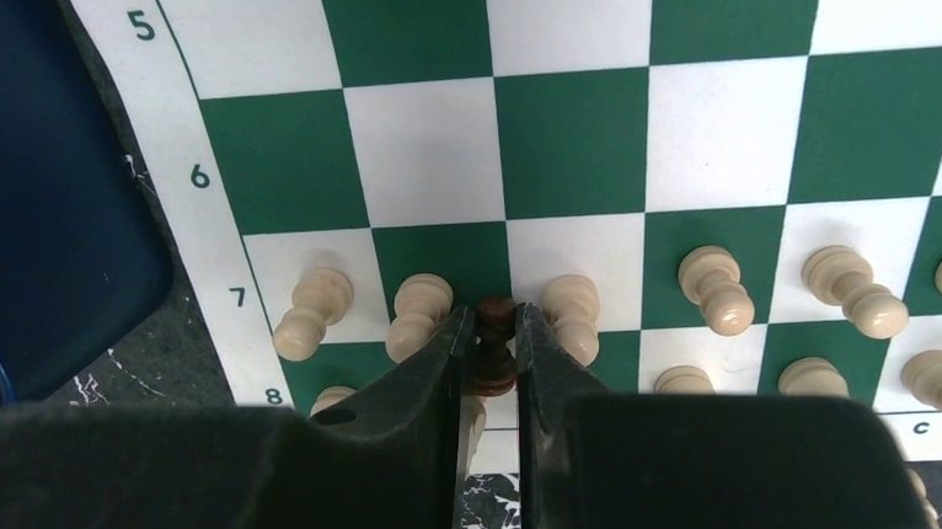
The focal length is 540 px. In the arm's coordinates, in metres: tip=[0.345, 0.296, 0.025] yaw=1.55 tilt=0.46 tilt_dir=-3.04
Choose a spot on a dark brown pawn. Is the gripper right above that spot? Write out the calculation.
Dark brown pawn: pixel (493, 367)
Spot straight below the gripper: (494, 318)
Gap right in the picture ≈ 0.000 m
Gap up in the picture ≈ -0.012 m
Picture right, in the arm's axes = (cos(yaw), sin(yaw)) = (cos(1.55), sin(1.55)) = (0.021, 1.000)
Picture up, in the arm's axes = (-sin(yaw), cos(yaw)) = (-1.000, 0.021)
Move = gap right × picture right + gap up × picture up = 0.000 × (0.021, 1.000) + (-0.012) × (-1.000, 0.021) = (0.012, 0.000) m
Target = tip + move = (0.345, 0.296) + (0.012, 0.000) = (0.357, 0.296) m
Distance to move = √(0.012² + 0.000²) = 0.012 m
Lined up (within 0.02 m)? 0.012 < 0.02, so yes
